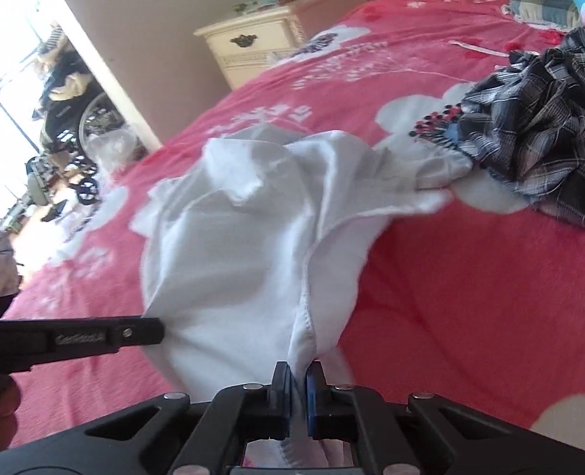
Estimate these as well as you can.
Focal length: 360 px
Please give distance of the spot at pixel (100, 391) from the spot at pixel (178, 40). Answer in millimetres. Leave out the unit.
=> 1479
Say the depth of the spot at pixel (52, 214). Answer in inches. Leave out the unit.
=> 70.1
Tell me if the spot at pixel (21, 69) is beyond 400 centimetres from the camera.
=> No.
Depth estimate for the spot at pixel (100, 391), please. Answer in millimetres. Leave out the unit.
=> 302
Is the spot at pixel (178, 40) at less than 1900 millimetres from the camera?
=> Yes.
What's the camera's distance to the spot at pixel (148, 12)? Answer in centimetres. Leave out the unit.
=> 120.2
